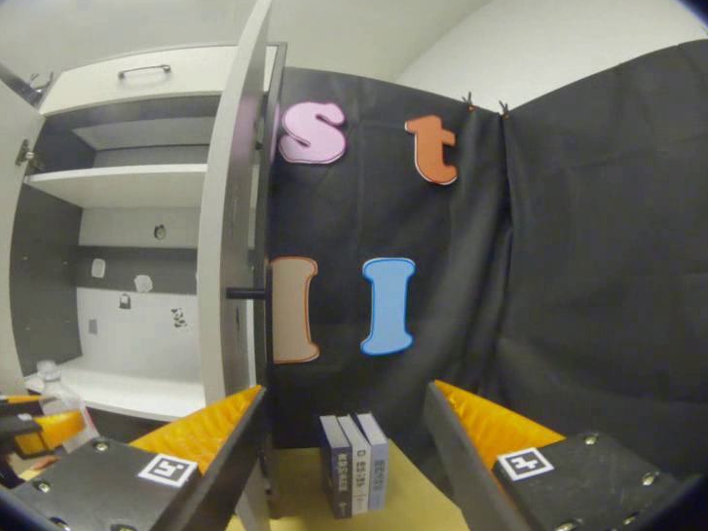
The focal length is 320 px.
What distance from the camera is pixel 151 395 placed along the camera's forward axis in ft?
1.59

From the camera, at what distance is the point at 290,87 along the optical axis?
2.692 ft

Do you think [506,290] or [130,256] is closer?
[130,256]

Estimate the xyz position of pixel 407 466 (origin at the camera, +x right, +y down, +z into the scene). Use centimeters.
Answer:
(15.0, 61.4, 66.1)

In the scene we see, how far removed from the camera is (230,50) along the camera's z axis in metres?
0.44

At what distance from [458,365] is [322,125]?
35.22 inches

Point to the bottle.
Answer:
[59,395]

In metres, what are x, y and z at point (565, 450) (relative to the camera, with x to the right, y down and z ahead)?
(0.069, 0.068, 0.065)

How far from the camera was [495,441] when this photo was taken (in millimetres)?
87

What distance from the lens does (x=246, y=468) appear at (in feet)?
0.32

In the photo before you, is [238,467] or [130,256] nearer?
[238,467]

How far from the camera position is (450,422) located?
10.8 centimetres

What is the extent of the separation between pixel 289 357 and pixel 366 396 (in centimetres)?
25.4

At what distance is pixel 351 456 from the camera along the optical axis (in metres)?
0.45

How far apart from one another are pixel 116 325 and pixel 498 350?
3.449ft

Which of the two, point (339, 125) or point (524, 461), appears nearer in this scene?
point (524, 461)

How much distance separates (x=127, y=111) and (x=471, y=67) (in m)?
1.57

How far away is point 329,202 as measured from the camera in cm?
81.1
